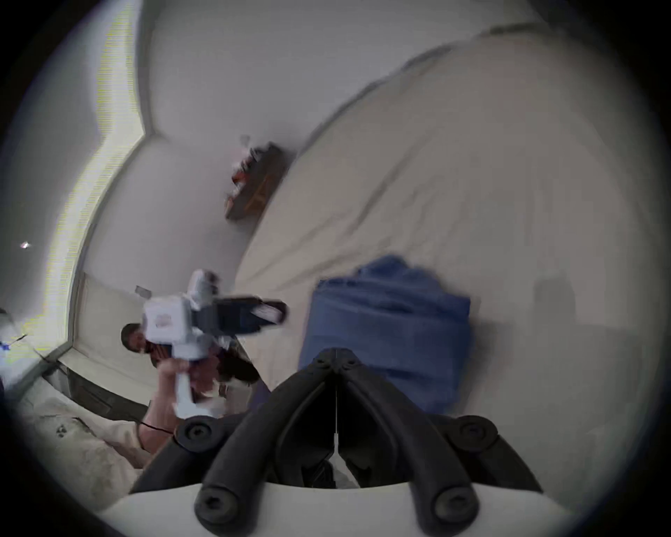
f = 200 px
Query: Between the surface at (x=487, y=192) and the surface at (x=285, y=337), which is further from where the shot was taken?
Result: the surface at (x=285, y=337)
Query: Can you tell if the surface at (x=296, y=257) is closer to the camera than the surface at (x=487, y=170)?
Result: no
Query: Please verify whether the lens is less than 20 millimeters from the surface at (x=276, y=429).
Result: no
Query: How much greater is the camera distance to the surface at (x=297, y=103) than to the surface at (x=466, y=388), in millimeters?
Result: 974 millimeters
